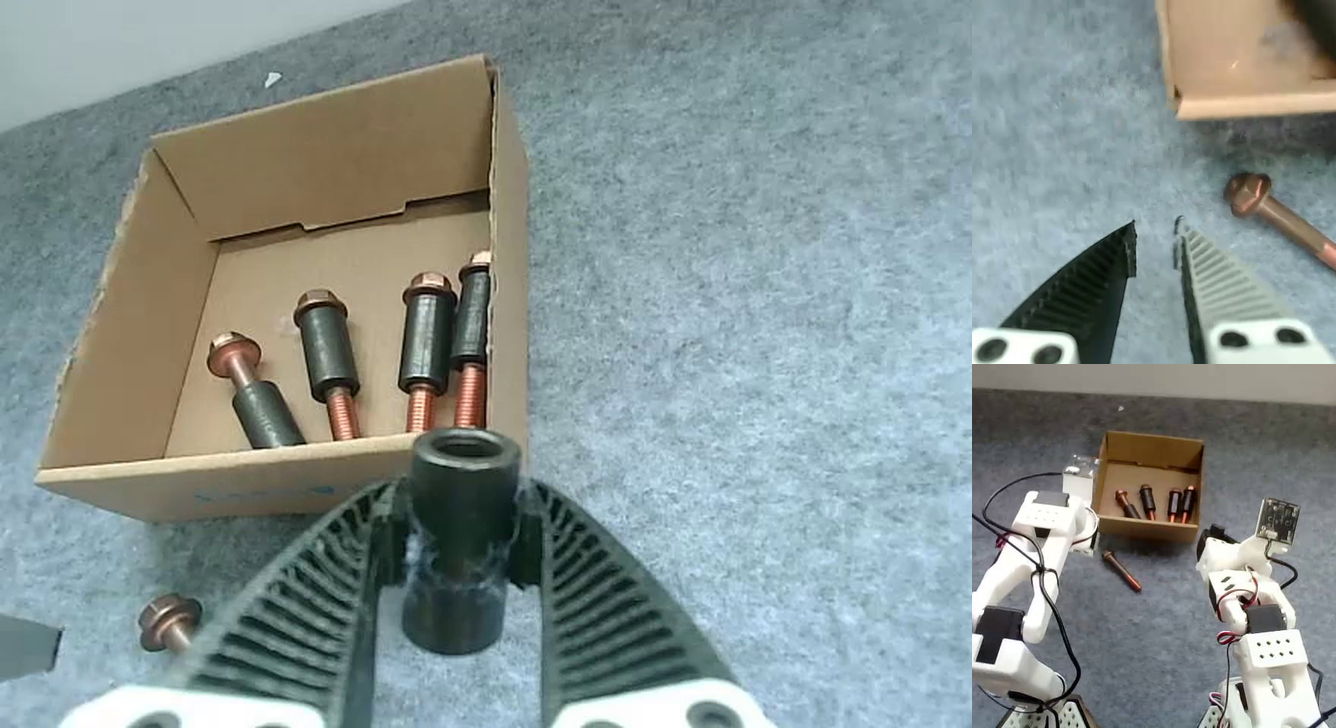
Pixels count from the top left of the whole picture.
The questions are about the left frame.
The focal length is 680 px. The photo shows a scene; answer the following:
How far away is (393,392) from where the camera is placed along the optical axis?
0.842ft

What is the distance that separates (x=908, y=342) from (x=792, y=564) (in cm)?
8.0

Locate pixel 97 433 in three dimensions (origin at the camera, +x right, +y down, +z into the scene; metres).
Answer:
(-0.145, 0.024, 0.246)

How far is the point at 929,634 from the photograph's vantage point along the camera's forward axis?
0.177 meters

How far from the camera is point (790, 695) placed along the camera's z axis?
0.179 m

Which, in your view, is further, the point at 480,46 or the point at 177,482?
the point at 480,46

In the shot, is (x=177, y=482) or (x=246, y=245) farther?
(x=246, y=245)

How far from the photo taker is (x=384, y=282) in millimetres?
284

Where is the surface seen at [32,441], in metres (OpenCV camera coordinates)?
(-0.206, 0.034, 0.302)

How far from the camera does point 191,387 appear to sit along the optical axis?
287 mm

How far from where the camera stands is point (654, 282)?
0.817 feet

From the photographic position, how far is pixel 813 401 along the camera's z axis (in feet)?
0.698

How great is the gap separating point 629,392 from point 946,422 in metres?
0.092

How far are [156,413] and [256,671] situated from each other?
0.224m

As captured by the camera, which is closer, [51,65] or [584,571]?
[584,571]

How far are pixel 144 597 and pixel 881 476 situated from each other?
9.79 inches

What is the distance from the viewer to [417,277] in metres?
0.257
